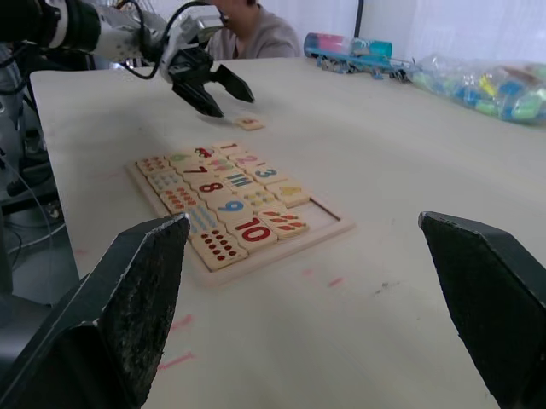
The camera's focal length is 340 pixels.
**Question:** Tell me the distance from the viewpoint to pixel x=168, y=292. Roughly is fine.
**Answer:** 8 cm

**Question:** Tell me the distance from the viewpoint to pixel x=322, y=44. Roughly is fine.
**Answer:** 87 cm

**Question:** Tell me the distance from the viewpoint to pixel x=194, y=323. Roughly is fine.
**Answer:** 18 cm

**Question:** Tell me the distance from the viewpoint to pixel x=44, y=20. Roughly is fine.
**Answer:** 35 cm

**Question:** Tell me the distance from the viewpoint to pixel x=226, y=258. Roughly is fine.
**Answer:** 22 cm

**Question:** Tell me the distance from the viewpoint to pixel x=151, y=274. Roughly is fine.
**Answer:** 7 cm

